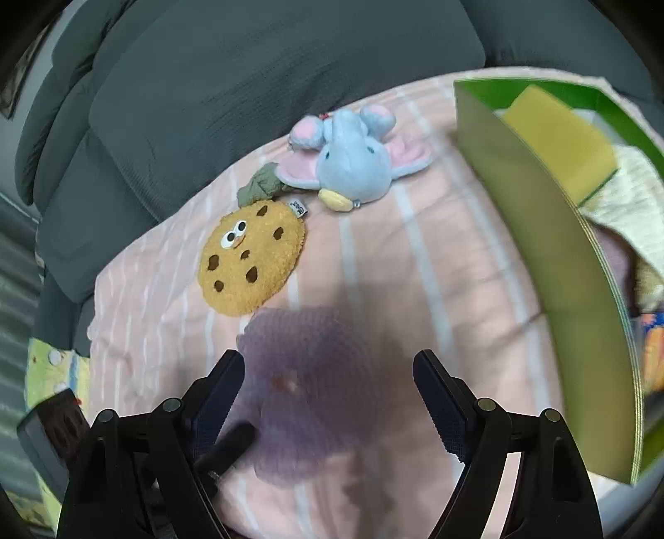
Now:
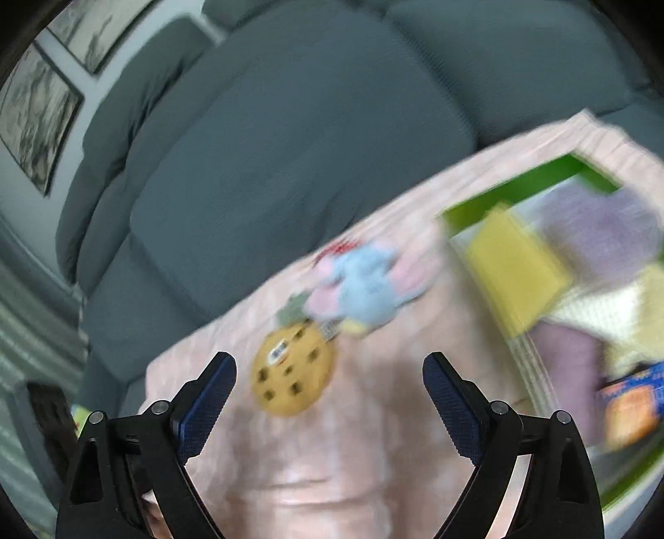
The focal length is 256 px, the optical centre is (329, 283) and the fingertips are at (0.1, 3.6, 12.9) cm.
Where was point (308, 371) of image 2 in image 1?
[270, 253]
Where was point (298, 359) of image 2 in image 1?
[258, 240]
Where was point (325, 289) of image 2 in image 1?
[300, 154]
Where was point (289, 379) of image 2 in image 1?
[246, 264]
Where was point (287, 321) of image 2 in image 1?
[249, 196]
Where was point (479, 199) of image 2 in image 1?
[505, 82]
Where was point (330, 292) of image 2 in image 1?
[306, 160]
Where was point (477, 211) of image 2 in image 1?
[500, 99]
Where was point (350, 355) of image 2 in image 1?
[326, 234]
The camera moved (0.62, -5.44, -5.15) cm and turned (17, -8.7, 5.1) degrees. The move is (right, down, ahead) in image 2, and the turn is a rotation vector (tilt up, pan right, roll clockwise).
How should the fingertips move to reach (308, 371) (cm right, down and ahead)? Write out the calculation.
Match in image 1: (270, 253)
Lens distortion: too large to triangulate
Estimated depth ≈ 26.5 cm
Right of the camera ≈ -2.2 cm
Down from the camera ≈ 9.6 cm
From the fingertips = (right, down, depth) − fingertips = (-2.2, 9.6, 26.5) − (0.1, 3.6, 12.9) = (-2.3, 6.0, 13.6) cm
Would the fingertips close on that exact spot? no
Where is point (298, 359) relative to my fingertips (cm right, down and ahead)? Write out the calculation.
Match in image 1: (258, 240)
Lens distortion: too large to triangulate
Estimated depth ≈ 28.6 cm
Right of the camera ≈ -3.6 cm
Down from the camera ≈ 8.9 cm
From the fingertips = (right, down, depth) − fingertips = (-3.6, 8.9, 28.6) − (0.1, 3.6, 12.9) = (-3.7, 5.3, 15.7) cm
Would the fingertips close on that exact spot? no
